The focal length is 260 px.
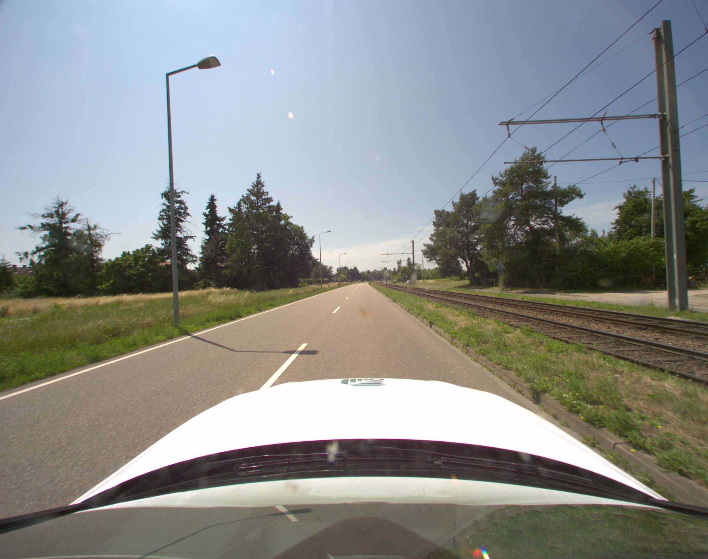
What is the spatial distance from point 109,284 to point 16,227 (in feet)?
68.2

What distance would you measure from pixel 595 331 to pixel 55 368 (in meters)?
12.2

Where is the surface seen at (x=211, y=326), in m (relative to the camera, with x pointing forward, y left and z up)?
(8.84, 4.92, -1.61)

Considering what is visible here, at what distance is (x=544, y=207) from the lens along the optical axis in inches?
996

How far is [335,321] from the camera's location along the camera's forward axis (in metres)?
9.57

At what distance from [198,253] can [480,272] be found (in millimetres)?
59331

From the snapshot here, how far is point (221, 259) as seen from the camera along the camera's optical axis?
54449mm

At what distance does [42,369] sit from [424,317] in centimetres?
917

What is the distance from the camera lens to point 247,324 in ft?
29.9

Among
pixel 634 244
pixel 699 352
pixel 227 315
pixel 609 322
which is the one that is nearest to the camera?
pixel 699 352

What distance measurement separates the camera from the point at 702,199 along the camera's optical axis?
1036 inches

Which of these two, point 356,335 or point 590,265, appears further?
point 590,265

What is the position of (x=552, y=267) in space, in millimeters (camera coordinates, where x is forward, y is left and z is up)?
(26751, -19556, 998)

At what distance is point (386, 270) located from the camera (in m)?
38.9

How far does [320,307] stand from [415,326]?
24.1 feet

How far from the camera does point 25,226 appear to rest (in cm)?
4707

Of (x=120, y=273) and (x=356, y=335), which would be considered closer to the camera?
(x=356, y=335)

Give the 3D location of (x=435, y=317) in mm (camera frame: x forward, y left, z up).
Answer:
(8425, -2422, -1250)

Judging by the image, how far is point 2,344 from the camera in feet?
16.4

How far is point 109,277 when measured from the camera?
1828 inches

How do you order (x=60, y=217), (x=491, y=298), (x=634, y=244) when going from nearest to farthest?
(x=491, y=298) → (x=634, y=244) → (x=60, y=217)

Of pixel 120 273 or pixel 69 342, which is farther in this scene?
pixel 120 273

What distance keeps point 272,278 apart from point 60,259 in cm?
3689
